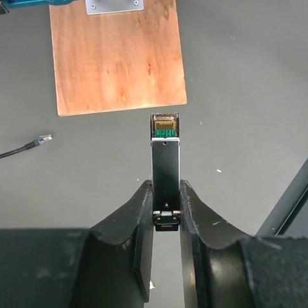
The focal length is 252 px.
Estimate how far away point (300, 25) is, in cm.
46.4
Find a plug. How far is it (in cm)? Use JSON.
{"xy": [165, 157], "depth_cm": 12.4}
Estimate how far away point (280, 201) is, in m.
0.449
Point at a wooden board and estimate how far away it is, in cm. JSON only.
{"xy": [116, 54], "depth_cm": 43.3}
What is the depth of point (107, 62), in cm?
43.2
